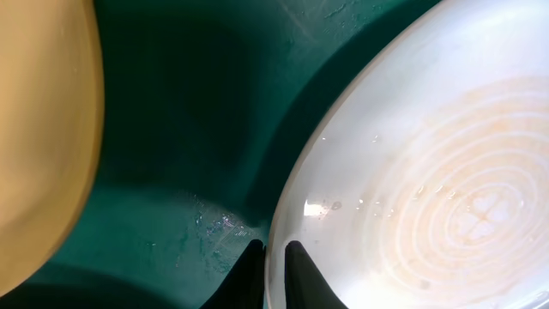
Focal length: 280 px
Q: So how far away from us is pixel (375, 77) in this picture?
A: 8.7 centimeters
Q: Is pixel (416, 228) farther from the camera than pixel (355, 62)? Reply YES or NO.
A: YES
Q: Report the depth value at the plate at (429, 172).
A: 10.4 centimeters
